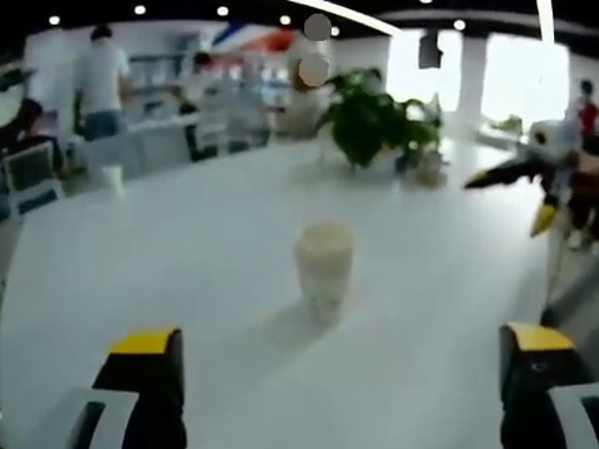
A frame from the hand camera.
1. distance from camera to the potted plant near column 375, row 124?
The potted plant near column 375, row 124 sits about 0.762m away.
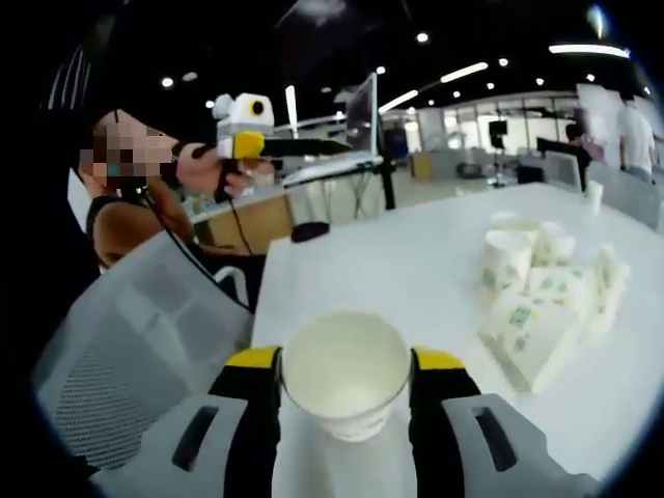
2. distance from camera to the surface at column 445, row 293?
The surface at column 445, row 293 sits about 0.254m away.
